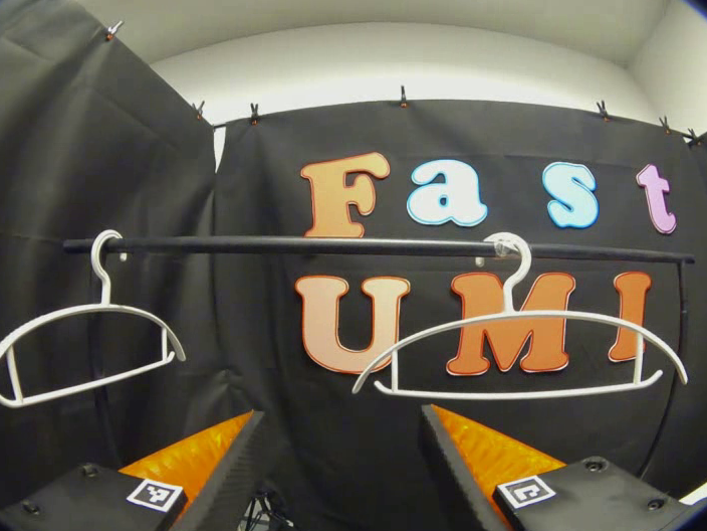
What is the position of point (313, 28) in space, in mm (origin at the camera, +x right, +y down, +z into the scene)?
(-262, -1952, 1711)

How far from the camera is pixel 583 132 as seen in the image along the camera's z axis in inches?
32.34

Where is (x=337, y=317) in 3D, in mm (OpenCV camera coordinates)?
(-45, 172, 926)

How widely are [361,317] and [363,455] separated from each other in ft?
1.713

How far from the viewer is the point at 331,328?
925mm

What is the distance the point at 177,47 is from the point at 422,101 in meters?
2.743

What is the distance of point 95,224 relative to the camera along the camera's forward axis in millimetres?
587

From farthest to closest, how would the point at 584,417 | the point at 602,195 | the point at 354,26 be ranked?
the point at 354,26, the point at 602,195, the point at 584,417

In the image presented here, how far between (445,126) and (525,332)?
80.7 centimetres

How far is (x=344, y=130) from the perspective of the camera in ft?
3.577

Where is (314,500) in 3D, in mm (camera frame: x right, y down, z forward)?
(-133, 997, 891)

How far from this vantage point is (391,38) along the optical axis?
1.442 meters

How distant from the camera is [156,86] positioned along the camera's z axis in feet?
2.622

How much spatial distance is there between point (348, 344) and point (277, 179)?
68.0cm

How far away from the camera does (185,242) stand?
32.4cm

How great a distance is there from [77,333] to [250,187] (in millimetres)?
810

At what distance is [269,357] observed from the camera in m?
0.978

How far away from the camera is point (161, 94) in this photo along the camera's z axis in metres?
0.829

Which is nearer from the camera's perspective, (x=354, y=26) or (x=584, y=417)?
(x=584, y=417)

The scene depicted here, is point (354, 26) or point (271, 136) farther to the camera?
point (354, 26)

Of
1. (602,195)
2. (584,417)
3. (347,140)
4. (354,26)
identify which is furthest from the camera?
(354,26)

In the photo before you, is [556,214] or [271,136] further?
[271,136]

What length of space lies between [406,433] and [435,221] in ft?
2.412
